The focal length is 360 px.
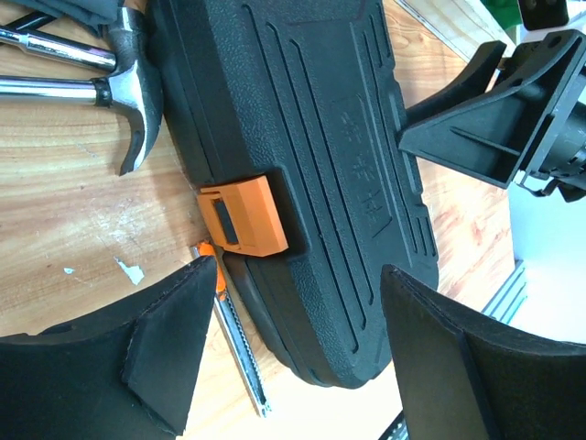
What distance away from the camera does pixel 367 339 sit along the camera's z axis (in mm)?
202

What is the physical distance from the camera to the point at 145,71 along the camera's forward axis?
16.6 cm

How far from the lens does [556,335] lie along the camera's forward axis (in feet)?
2.27

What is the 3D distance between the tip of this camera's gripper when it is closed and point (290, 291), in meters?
0.04

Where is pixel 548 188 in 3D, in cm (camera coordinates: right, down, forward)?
(20.9, -2.9, 29.6)

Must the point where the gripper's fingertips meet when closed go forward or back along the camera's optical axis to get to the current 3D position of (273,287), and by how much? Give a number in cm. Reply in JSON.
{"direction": "forward", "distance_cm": 3.8}

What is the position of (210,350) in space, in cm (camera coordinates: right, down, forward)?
(-5.2, 7.4, 20.7)

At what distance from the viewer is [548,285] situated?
67.7 centimetres

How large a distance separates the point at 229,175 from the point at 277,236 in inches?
1.46

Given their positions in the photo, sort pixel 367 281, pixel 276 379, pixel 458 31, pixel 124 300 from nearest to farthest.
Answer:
pixel 124 300 < pixel 367 281 < pixel 276 379 < pixel 458 31

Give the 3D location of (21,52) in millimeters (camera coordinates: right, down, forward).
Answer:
(-115, -70, 146)

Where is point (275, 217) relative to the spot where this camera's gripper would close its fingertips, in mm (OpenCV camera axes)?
(-10, -21, 19)

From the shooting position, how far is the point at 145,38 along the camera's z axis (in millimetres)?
165

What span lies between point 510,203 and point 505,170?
0.51m

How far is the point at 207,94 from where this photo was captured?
159 millimetres

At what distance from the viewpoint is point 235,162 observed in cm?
16.5

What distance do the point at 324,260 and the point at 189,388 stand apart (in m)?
0.09

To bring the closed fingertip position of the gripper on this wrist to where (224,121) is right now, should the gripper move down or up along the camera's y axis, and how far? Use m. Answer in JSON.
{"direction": "up", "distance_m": 0.064}

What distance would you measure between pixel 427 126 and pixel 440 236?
23.1cm

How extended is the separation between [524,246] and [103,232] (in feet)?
2.42

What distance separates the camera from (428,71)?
0.41 metres

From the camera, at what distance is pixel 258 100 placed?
0.507 feet

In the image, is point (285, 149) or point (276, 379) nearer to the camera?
point (285, 149)

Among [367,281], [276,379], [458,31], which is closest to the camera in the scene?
[367,281]

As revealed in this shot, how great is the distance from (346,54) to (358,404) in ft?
0.90

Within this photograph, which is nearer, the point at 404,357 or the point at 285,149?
the point at 404,357

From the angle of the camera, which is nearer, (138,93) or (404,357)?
(404,357)
